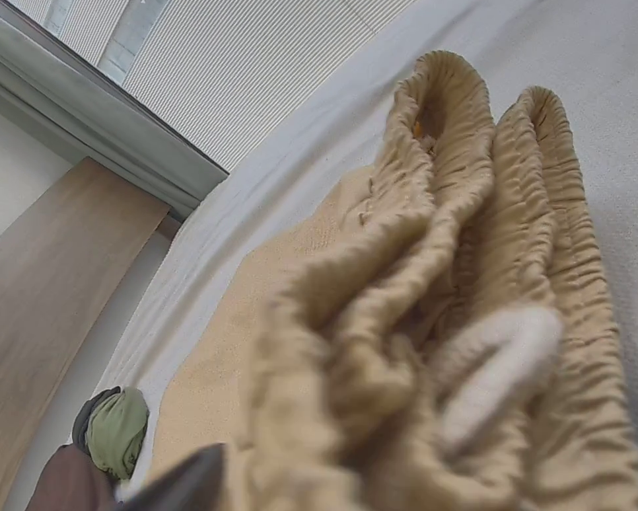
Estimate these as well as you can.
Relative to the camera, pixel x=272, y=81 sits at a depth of 104.6 centimeters.
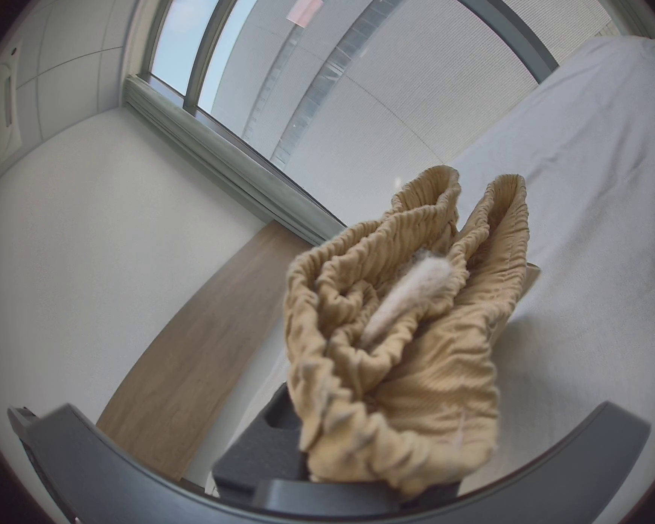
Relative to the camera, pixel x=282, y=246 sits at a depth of 122.4 centimeters.
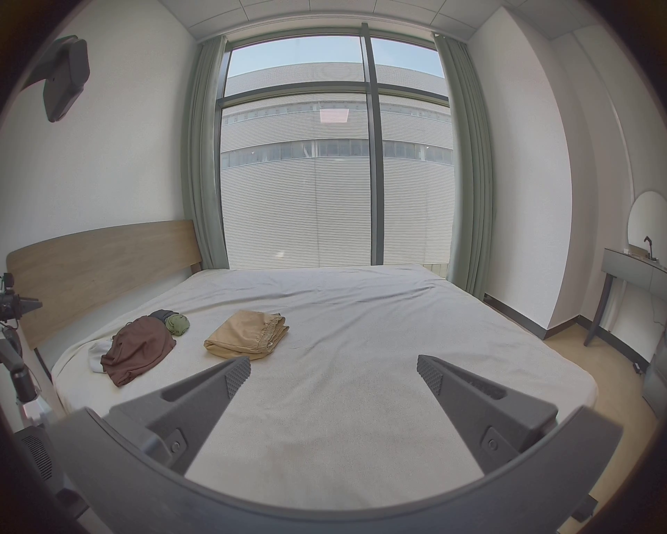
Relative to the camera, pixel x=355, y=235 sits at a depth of 158.8 centimeters.
